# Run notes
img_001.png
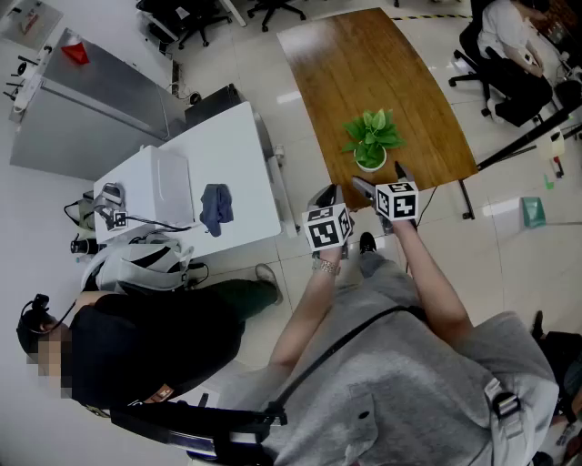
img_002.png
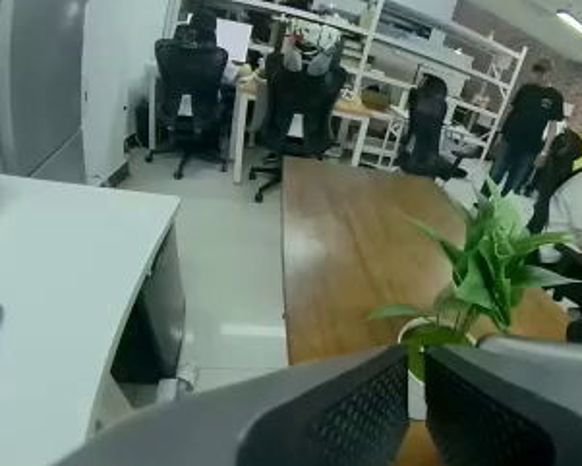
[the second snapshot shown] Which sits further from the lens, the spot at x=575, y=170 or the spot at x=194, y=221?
The spot at x=194, y=221.

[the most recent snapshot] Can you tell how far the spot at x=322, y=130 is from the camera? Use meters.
Approx. 1.97 m.

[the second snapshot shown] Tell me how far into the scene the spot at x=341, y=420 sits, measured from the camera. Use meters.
Approx. 0.07 m.

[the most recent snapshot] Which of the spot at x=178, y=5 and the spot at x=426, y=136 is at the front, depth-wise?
The spot at x=426, y=136.

